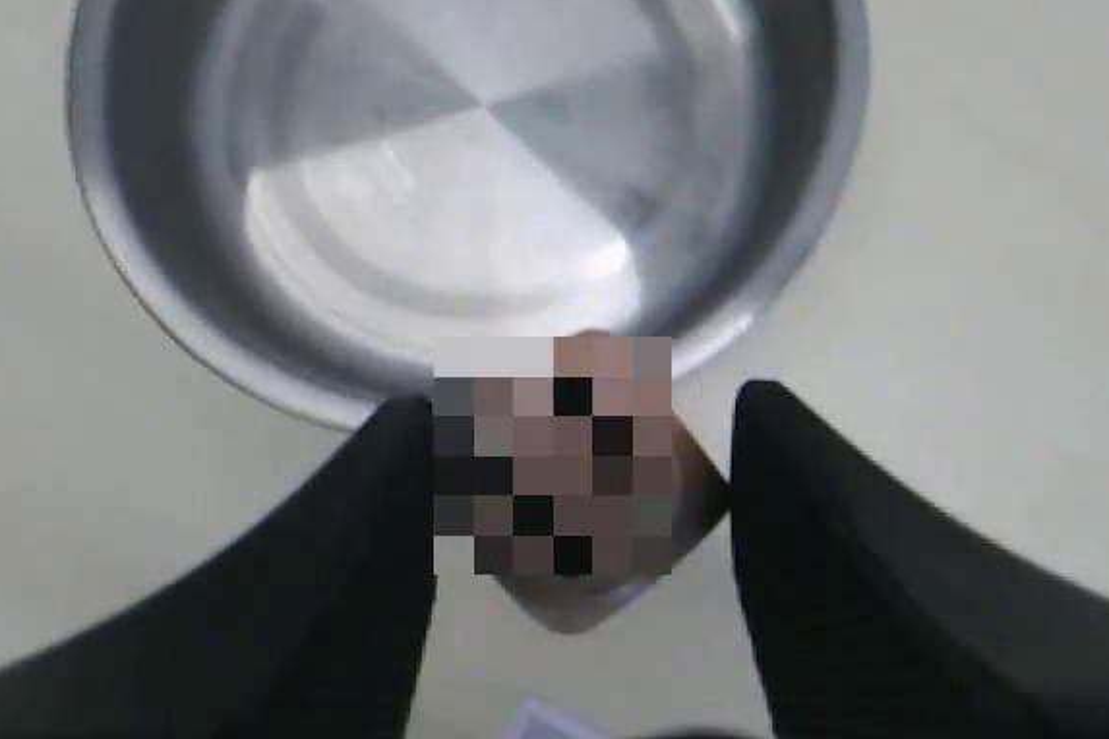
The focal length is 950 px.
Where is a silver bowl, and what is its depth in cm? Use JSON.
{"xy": [473, 101], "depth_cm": 26.0}
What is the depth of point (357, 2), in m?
0.264
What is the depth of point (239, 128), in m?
0.255
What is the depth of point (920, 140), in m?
0.259
